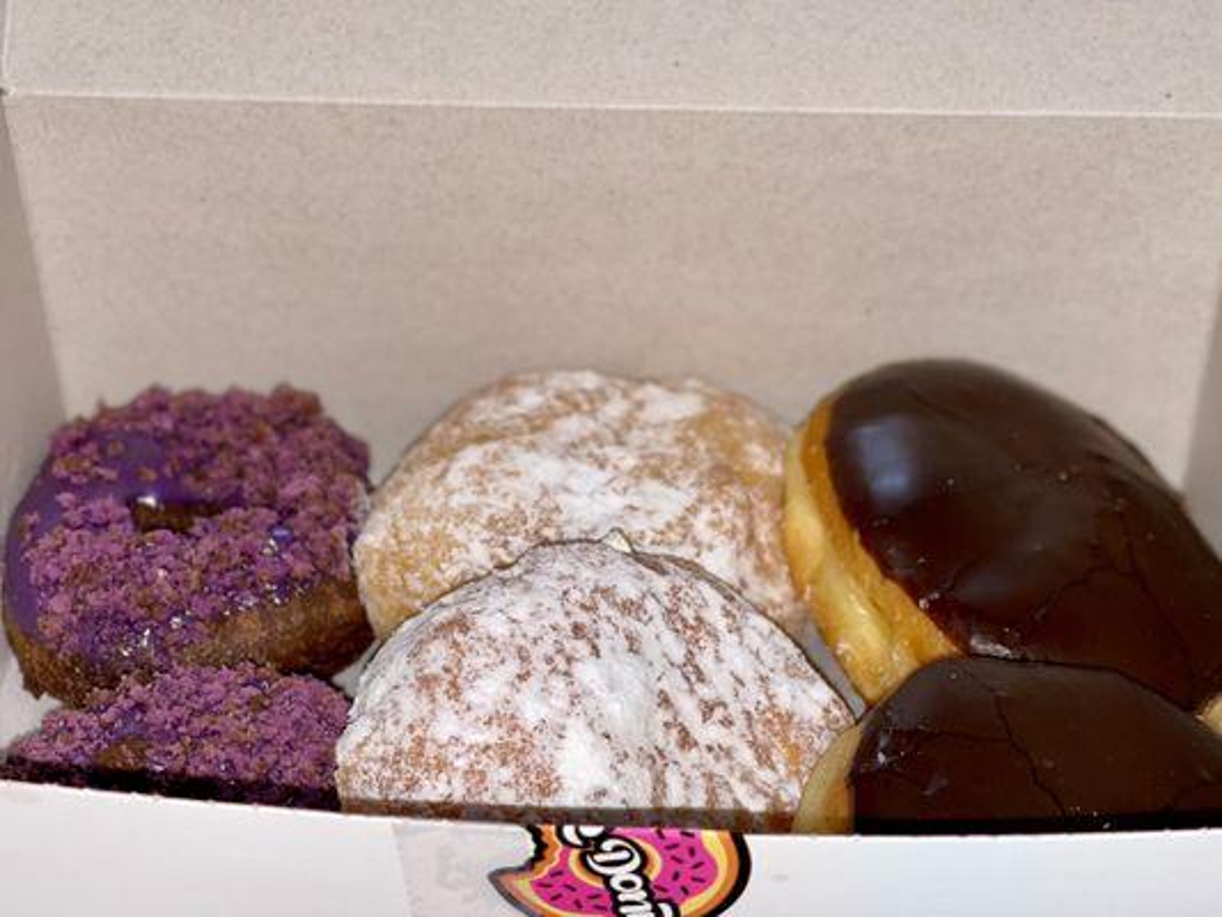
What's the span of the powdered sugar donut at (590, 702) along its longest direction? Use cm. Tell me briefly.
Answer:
I'd put the powdered sugar donut at (590, 702) at 9.4 cm.
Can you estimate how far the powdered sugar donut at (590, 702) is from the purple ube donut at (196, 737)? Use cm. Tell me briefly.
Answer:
It comes to 8.4 cm.
